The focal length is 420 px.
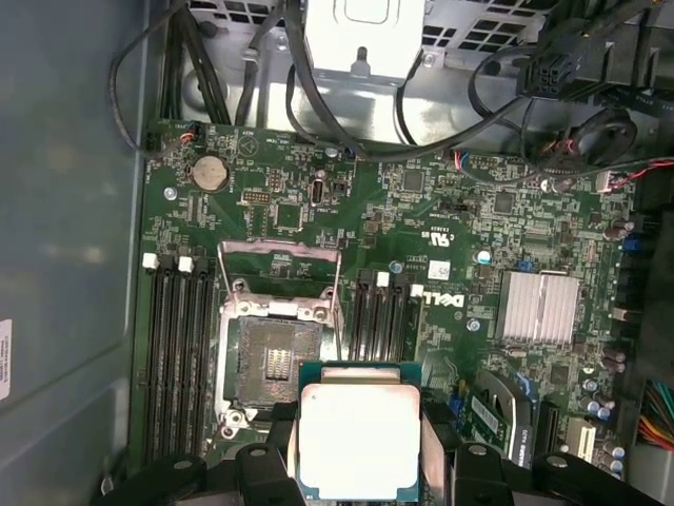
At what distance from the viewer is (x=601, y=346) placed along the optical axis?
27.1 cm

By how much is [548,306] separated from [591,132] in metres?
0.11

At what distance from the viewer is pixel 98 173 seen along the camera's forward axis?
0.20 metres

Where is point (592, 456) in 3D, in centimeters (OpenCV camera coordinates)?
(17.2, 13.4, 27.8)

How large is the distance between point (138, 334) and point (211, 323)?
0.05m

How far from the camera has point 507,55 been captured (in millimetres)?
252

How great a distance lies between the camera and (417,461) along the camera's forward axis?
0.485ft

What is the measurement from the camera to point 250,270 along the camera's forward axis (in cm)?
26.0

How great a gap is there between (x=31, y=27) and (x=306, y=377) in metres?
0.16

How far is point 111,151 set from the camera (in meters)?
0.21

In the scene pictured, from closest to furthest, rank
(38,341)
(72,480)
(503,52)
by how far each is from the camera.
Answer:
(38,341)
(72,480)
(503,52)

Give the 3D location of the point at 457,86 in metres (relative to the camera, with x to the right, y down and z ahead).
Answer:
(0.079, -0.112, 0.270)

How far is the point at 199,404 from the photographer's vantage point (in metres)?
0.26

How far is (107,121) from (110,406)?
0.537 ft

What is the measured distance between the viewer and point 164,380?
0.852 feet

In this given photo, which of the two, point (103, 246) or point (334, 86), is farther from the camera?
point (334, 86)

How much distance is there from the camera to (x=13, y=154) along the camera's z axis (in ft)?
0.47

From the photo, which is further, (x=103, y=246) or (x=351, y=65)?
(x=103, y=246)

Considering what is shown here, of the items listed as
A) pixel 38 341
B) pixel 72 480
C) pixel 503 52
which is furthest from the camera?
pixel 503 52

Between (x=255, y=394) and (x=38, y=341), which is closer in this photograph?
(x=38, y=341)

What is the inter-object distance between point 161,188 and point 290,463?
0.643ft

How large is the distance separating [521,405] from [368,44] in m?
0.18

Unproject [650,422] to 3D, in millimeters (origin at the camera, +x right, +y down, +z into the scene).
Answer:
(188, 98, 246)
